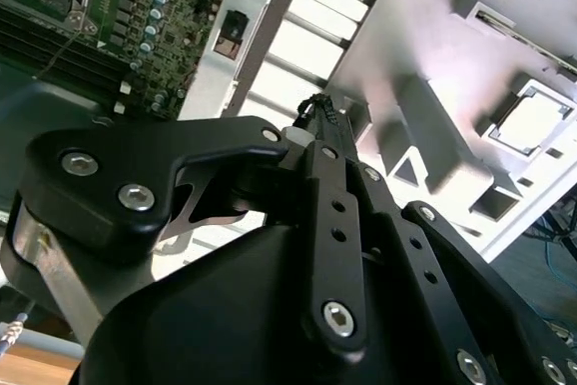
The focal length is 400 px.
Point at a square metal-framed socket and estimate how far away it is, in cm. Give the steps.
Position in the image: (532, 109)
Endpoints: (501, 148), (550, 88)
Size in the image = sqrt((550 - 501)^2 + (148 - 88)^2) = 77 px
Actual size ≈ 6.5 cm
Depth = focal length * actual size / size in the image = 400 * 6.5 / 77 = 33.8 cm
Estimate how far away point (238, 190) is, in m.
0.11
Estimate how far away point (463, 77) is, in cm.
34.1
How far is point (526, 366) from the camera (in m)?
0.08
